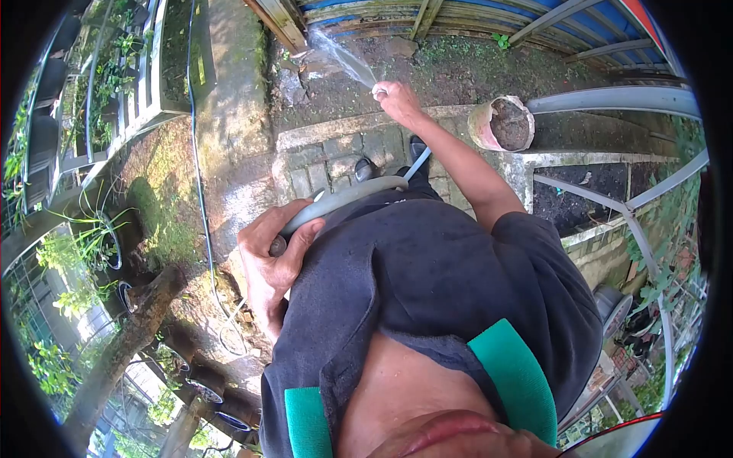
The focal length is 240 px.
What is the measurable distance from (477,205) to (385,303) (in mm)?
256

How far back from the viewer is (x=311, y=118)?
45.80 inches

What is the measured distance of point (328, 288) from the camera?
222mm

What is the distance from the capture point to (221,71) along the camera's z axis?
0.992 meters

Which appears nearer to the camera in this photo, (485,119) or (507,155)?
(485,119)

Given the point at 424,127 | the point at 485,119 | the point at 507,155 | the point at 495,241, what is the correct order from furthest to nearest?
1. the point at 507,155
2. the point at 485,119
3. the point at 424,127
4. the point at 495,241

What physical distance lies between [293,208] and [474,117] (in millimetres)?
1153

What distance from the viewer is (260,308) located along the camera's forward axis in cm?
25.0

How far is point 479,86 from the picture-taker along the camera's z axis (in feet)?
3.556

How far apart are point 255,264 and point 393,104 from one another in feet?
1.200

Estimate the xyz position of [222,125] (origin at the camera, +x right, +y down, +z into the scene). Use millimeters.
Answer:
(-794, -577, 1114)

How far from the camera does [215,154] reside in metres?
1.176

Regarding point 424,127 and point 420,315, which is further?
point 424,127

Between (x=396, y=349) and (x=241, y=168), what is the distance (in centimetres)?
139.3

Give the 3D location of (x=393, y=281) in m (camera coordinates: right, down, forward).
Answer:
(0.030, 0.048, 0.190)

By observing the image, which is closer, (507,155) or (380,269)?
(380,269)

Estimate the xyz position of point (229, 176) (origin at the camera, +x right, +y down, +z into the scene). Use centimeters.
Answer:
(-79.6, -29.6, 127.2)

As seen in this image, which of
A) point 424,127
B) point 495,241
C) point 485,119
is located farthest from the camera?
point 485,119

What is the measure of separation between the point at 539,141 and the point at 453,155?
1368 mm

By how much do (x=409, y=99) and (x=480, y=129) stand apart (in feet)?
2.645

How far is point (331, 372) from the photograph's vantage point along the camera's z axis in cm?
13.9

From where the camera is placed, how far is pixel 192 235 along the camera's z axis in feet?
4.511

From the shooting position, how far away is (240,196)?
130.5cm
